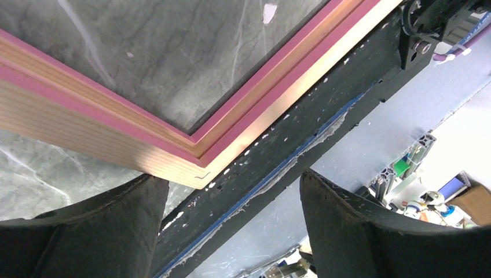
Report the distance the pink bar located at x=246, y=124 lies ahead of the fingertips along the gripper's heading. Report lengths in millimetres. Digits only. 21
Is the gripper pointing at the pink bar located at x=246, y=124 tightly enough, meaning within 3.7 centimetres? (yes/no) yes
